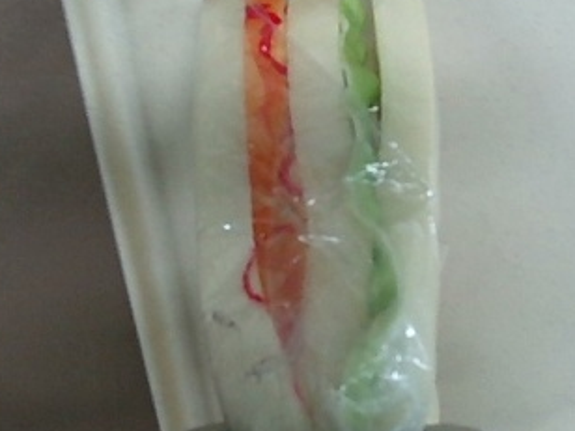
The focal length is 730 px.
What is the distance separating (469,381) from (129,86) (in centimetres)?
13.2

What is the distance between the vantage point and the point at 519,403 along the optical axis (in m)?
0.220

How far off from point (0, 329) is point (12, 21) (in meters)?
0.091

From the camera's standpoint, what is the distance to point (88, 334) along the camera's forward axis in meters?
0.230

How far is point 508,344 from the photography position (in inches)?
8.47

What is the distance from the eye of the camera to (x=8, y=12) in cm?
20.4

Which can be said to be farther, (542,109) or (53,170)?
(53,170)

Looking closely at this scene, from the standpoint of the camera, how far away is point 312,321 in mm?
120

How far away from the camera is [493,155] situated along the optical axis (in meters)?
0.199

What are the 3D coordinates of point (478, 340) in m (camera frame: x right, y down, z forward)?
(0.058, 0.038, 0.216)

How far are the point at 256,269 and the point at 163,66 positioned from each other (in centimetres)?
9.9

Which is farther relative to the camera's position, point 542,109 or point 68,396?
point 68,396

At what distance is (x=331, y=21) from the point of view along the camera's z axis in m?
0.130

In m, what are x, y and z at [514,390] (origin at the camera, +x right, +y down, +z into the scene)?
(0.070, 0.054, 0.219)

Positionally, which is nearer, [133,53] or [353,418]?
[353,418]

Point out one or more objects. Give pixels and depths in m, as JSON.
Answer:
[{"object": "sandwich", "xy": [318, 245], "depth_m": 0.122}]

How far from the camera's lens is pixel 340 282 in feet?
0.395

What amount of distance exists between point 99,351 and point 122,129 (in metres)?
0.070
